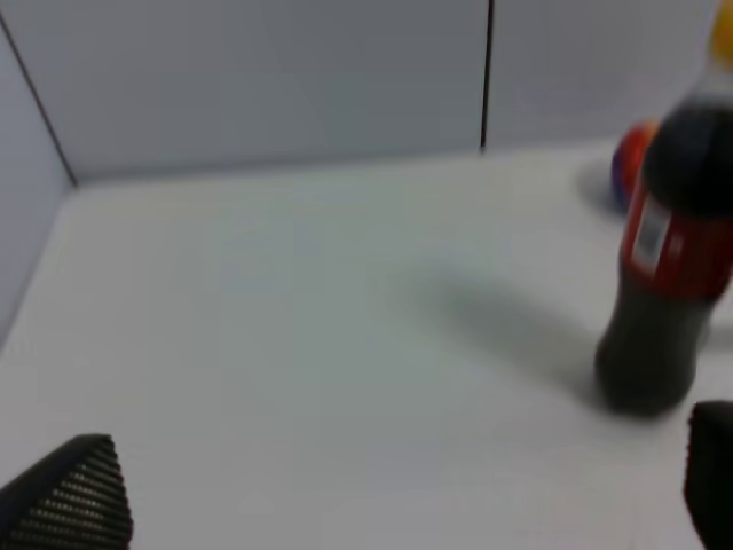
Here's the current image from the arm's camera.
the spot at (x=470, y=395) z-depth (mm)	469
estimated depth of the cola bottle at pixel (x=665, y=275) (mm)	367
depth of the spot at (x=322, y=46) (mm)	581
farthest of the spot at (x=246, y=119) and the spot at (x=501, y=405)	spot at (x=246, y=119)
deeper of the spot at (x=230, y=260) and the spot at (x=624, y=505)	spot at (x=230, y=260)
